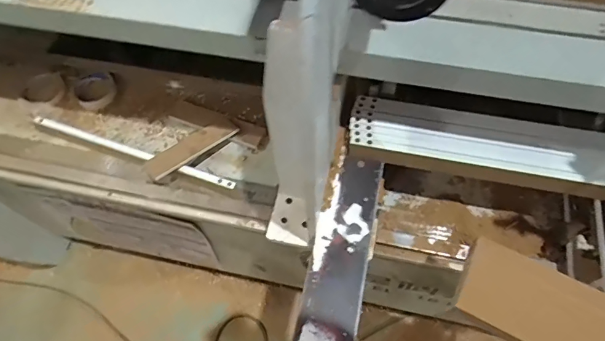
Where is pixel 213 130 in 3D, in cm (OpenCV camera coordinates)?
(-16.3, -7.2, 77.8)

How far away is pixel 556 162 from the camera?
0.595 meters

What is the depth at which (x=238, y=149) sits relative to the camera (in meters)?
0.796

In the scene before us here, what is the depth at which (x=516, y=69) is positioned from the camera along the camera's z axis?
62.9cm

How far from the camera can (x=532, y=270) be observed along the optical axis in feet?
1.727

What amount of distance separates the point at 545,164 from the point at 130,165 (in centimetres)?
68.2

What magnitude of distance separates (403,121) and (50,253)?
1.107m

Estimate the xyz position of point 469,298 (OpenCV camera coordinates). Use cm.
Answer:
(20.0, 15.4, 51.2)

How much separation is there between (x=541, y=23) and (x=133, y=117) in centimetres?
71.6

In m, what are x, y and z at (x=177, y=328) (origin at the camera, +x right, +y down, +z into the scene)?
(-0.339, 0.428, 1.159)

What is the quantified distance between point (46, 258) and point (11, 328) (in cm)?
20.1

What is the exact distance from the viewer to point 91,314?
1.194m

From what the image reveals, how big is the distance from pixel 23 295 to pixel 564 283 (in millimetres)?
1331

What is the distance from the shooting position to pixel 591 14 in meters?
0.507

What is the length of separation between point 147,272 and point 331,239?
0.821 meters

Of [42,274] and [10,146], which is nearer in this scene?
[10,146]

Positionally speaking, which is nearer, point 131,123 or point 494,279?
point 494,279

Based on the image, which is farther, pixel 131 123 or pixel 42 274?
pixel 42 274

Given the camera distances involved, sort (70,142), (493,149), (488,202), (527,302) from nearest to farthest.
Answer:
(527,302) → (493,149) → (488,202) → (70,142)

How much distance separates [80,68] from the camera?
3.029ft

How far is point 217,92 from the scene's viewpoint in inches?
33.63

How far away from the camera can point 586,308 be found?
1.649 feet

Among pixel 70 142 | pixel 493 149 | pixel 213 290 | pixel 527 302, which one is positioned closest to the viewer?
pixel 527 302
